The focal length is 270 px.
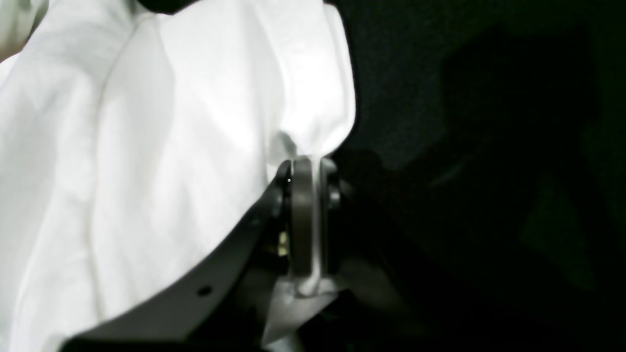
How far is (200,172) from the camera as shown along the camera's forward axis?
12.7cm

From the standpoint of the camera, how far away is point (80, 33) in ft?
0.497

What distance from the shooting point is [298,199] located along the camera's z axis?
0.089 m

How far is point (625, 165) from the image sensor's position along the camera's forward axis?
8.1 cm

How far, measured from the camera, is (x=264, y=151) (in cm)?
11.6

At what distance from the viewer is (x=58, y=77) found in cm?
15.3

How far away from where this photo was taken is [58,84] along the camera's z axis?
0.154m
